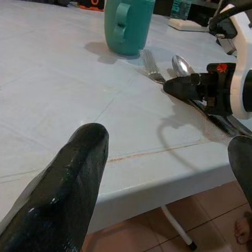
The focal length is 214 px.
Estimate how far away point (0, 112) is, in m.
0.189
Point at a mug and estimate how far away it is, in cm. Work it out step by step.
Pixel: (125, 26)
Edges: (104, 22), (148, 29)
Apparent span = √((148 − 104)² + (29 − 22)²) = 45 px
Actual span ≈ 7.2 cm
Distance from the camera = focal length × actual span / apparent span = 214 × 7.2 / 45 = 34.2 cm
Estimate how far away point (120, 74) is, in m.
0.310
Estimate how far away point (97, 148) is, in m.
0.084
